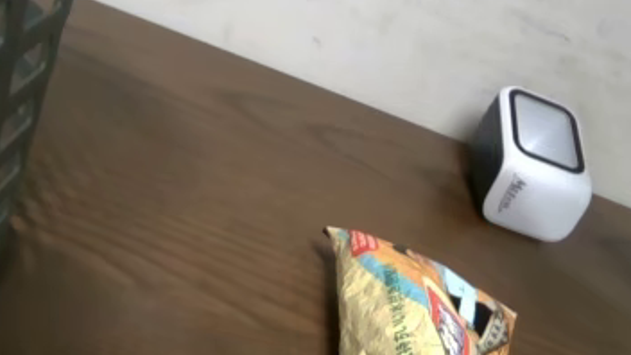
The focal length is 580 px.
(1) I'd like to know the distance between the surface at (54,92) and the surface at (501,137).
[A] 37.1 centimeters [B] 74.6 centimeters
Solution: A
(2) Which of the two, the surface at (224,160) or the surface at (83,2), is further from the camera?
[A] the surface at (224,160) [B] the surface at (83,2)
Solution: B
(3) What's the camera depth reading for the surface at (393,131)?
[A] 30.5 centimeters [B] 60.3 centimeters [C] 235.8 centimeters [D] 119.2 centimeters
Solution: B
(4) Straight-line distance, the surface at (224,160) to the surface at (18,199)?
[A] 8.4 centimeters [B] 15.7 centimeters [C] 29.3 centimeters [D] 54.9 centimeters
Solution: B
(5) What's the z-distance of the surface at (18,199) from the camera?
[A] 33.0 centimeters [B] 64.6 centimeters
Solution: A
